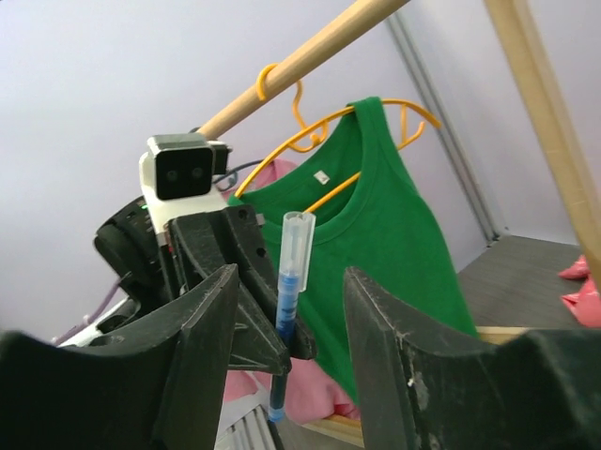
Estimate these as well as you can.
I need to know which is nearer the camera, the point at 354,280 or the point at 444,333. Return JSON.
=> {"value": "point at 444,333"}
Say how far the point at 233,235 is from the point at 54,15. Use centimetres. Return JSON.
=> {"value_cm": 65.5}
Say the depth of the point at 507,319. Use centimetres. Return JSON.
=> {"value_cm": 67.8}
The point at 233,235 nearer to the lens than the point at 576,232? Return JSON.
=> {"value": true}
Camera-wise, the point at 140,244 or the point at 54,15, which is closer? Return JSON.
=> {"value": "point at 140,244"}
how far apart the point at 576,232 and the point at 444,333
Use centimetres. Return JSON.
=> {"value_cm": 32.8}
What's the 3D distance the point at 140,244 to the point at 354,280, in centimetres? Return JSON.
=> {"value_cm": 23.1}
